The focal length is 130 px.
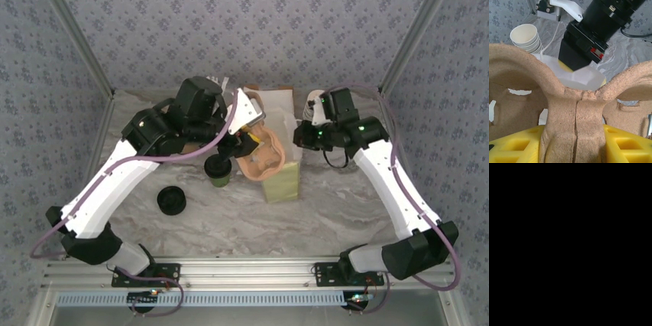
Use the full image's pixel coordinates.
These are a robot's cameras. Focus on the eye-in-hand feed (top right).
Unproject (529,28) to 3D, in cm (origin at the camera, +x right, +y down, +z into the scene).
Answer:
(-13.7, -17.8, 44.9)

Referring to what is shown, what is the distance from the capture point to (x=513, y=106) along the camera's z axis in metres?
0.100

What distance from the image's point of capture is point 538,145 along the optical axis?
0.065m

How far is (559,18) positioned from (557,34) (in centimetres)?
49.8

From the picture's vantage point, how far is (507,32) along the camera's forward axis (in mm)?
699

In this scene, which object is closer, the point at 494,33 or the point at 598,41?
the point at 598,41

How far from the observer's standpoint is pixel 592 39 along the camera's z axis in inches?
7.32

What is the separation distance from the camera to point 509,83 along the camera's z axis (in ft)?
0.294

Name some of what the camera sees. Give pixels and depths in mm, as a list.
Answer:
- brown pulp cup carrier (575, 108): 65 mm

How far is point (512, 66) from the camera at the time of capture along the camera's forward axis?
0.226ft

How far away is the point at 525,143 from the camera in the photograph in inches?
2.73

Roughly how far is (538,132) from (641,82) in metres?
0.062

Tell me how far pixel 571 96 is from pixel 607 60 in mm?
554

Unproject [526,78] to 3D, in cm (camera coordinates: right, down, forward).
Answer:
(-2.6, -0.2, 8.0)

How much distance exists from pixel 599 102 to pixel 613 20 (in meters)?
0.153

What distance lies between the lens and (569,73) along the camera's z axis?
0.265m

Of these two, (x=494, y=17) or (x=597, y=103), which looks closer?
(x=597, y=103)

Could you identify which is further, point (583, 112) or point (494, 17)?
point (494, 17)
